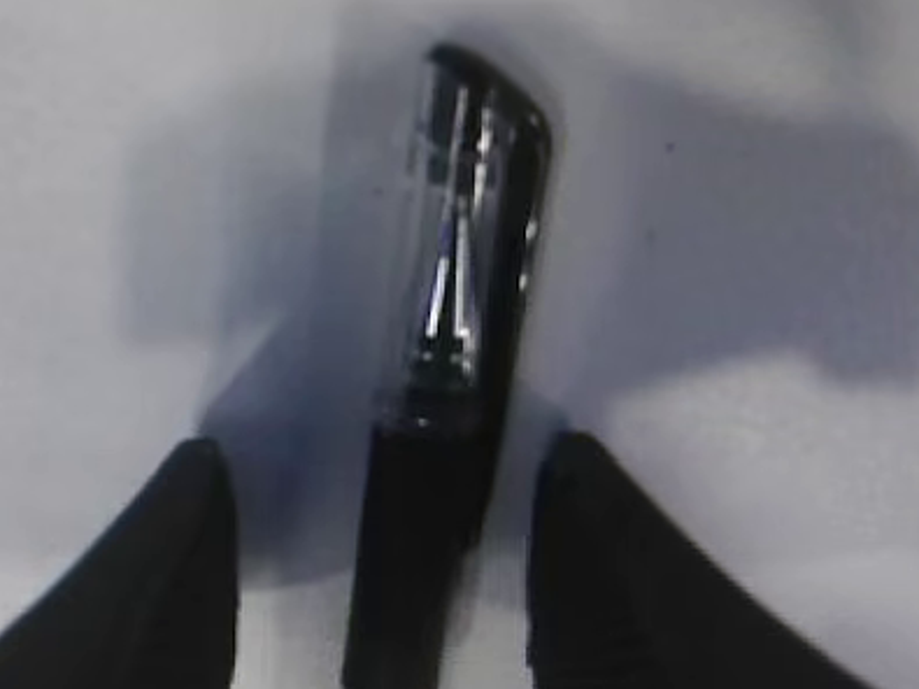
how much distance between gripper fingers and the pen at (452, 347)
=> 0.020 m.
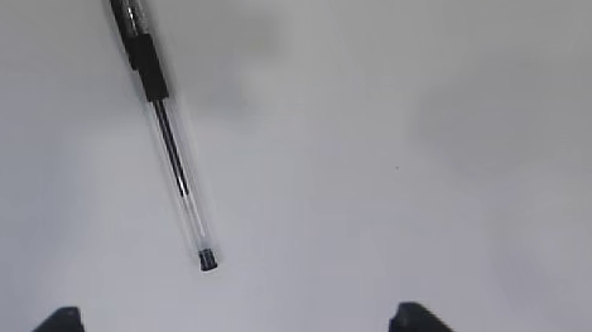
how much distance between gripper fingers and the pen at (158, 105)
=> 0.180 m.
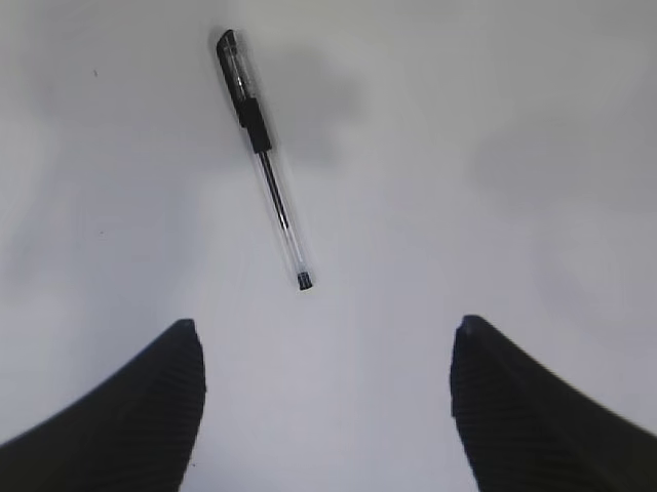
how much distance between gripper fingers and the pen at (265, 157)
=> 0.181 m.
